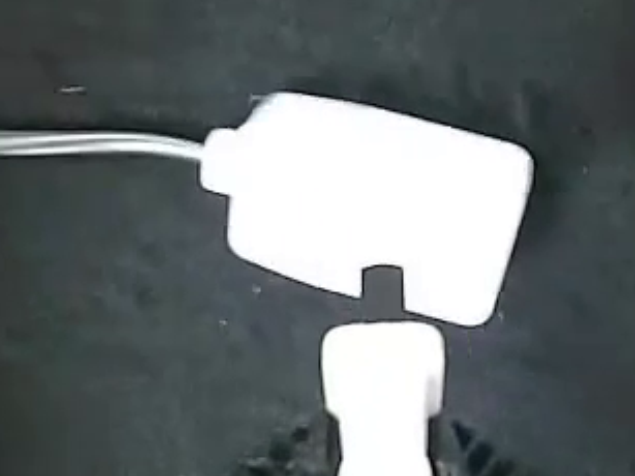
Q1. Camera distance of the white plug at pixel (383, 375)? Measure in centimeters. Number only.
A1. 12.4

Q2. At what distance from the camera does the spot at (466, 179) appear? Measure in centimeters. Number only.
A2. 15.8

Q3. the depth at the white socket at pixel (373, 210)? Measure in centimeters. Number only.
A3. 16.2

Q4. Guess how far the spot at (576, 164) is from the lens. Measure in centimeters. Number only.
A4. 17.1

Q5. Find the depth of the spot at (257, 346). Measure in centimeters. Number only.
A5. 20.3

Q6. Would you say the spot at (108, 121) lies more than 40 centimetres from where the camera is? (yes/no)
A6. No.

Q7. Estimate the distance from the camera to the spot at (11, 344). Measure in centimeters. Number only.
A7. 21.2

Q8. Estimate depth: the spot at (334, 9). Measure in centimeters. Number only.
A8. 16.5

